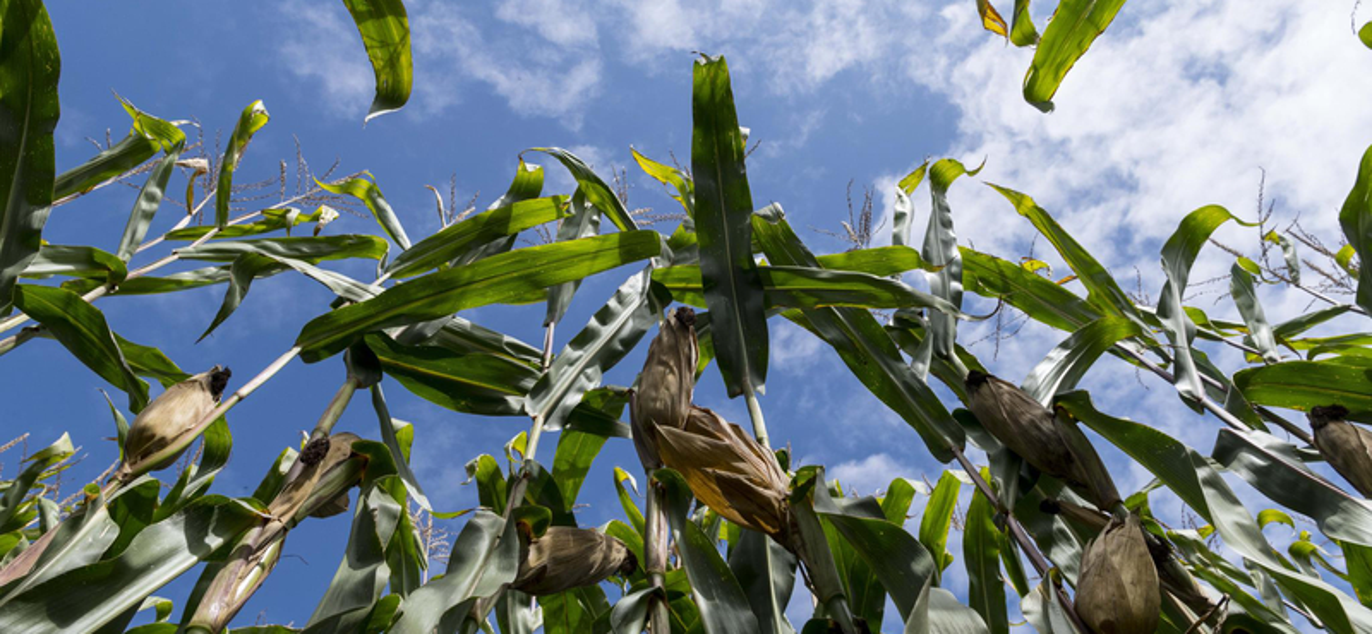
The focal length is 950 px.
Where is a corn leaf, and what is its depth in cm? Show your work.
Pixel: (726, 232)
Edge pixels: (705, 60), (746, 393)
Size in the image = sqrt((746 - 705)^2 + (393 - 60)^2) = 336 px
True size: about 48.6 cm
Depth = focal length * true size / size in the image = 950 * 48.6 / 336 = 137.4 cm
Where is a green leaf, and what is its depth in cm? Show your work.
Pixel: (474, 287)
Edge pixels: (295, 341), (655, 235)
Size in the image = sqrt((655 - 295)^2 + (341 - 235)^2) = 375 px
True size: about 55.6 cm
Depth = focal length * true size / size in the image = 950 * 55.6 / 375 = 140.9 cm
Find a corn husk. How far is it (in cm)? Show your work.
Pixel: (664, 384)
Edge pixels: (643, 466), (686, 307)
Size in the image = sqrt((686 - 643)^2 + (466 - 307)^2) = 165 px
True size: about 20.1 cm
Depth = focal length * true size / size in the image = 950 * 20.1 / 165 = 115.7 cm
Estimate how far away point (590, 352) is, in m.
1.36
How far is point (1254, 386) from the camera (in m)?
1.49
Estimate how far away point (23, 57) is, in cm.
118.6
